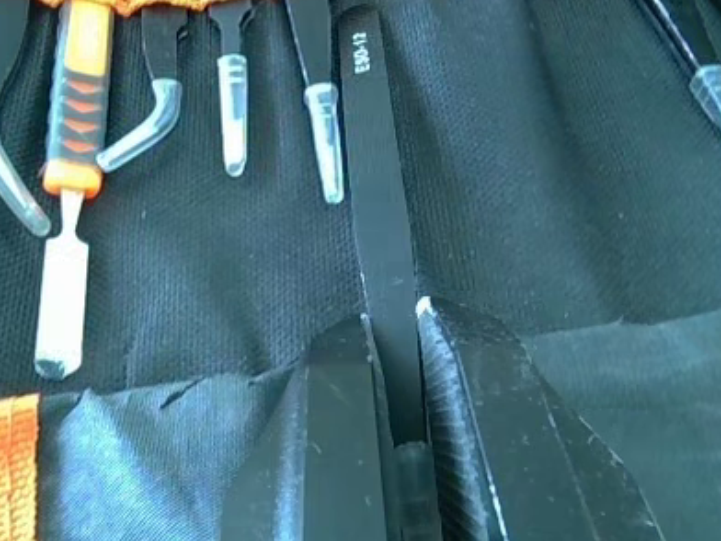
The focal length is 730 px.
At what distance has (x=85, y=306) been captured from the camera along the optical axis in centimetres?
11.9

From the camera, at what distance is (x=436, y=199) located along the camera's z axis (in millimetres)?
128

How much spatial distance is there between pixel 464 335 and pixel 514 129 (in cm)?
6.8

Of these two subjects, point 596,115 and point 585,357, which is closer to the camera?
point 585,357

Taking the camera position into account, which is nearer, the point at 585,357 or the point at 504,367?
the point at 504,367

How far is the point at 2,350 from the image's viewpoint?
112 millimetres

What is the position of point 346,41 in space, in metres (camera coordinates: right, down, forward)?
(-0.003, -0.046, 0.143)

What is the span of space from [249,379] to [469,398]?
50 mm

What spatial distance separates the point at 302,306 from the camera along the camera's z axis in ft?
0.390

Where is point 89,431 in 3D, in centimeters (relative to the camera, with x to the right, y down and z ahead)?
(-3.9, 2.3, 10.3)

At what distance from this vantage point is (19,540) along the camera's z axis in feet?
0.306

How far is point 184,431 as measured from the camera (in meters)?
0.103

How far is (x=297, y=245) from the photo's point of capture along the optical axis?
0.125 m

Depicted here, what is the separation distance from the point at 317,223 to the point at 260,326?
0.072 feet

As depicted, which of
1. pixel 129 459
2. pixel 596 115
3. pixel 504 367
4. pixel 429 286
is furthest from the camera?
pixel 596 115

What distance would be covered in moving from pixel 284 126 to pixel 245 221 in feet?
0.071

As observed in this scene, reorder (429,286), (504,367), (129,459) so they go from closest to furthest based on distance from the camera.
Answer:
(504,367), (129,459), (429,286)

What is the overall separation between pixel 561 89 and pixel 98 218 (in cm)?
9.2

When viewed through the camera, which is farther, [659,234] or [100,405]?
[659,234]

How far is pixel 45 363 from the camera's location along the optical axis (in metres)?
0.111

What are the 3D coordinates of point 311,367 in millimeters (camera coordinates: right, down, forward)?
(-5, 10, 75)

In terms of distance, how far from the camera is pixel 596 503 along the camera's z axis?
0.197 feet
